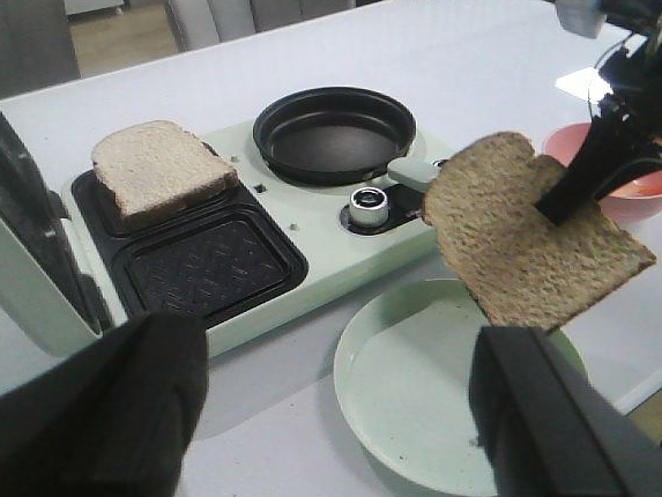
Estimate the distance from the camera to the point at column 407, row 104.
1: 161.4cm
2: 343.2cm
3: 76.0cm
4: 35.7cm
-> 3
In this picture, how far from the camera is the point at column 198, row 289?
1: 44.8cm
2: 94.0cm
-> 1
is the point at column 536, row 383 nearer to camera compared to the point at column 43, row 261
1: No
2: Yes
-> 2
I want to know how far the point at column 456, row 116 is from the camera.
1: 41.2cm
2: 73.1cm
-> 2
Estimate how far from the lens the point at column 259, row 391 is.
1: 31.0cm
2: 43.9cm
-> 2
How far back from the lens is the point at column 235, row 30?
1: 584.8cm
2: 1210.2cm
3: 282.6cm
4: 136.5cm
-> 4
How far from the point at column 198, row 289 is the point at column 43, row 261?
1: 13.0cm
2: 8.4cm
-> 1
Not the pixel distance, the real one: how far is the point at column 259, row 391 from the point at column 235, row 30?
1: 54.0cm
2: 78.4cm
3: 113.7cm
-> 3
